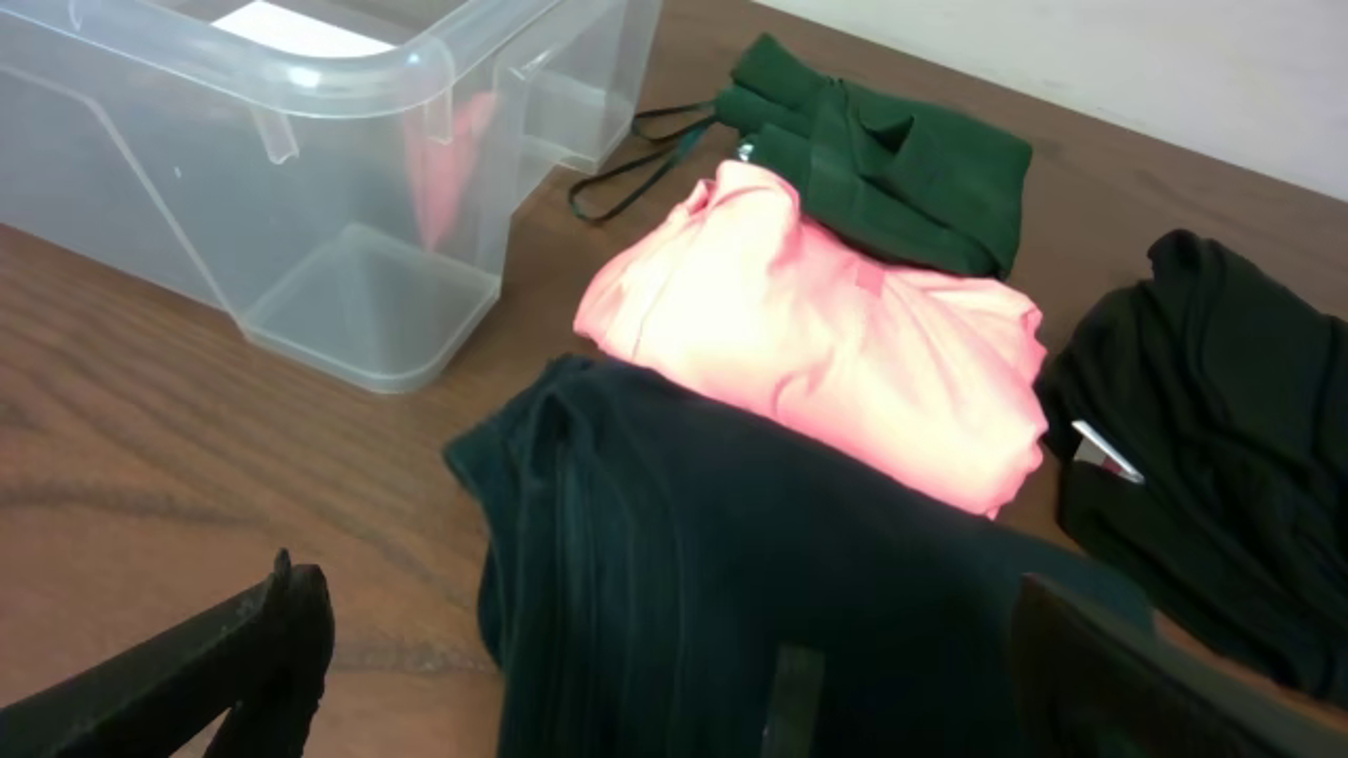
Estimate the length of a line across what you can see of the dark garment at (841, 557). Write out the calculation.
Physical size ≈ 17.3 cm
Opposite edges: (489, 557), (1079, 557)
Size in the image = 1079 − 489 = 590 px
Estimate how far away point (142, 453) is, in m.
0.222
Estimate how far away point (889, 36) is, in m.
0.542
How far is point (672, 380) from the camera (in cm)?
24.7
